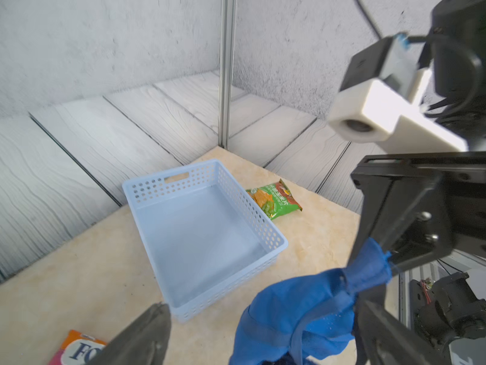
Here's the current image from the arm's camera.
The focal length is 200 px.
End effector frame, image vertical: up or down toward the blue cloth at pixel <297, 318>? Answer in a sentence.

It has to go down to point at the blue cloth at pixel <297, 318>.

is the gripper right of the blue cloth at pixel <297, 318>
Answer yes or no.

no

Which way must you shift to be aligned with the light blue basket at pixel <212, 240>: left or right? Tell me briefly.

Left, as far as I can tell.

